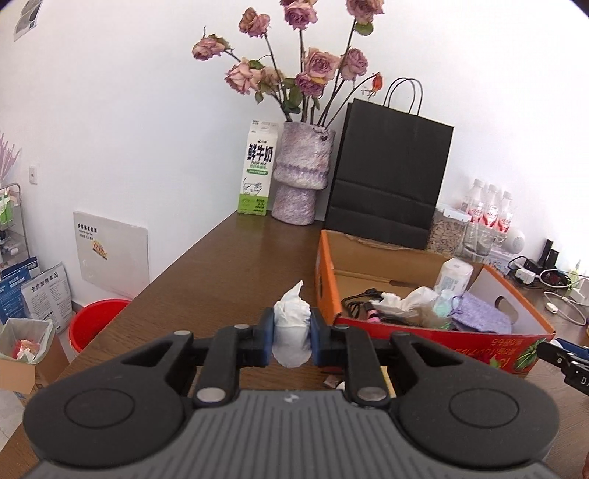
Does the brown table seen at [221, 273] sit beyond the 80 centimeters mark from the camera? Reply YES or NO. NO
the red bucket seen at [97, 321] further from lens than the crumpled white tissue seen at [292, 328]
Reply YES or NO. YES
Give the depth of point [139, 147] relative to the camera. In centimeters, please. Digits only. 74.9
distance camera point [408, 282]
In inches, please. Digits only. 17.7
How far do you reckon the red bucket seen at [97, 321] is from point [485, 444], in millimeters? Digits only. 1158
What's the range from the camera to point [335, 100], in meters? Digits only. 0.622
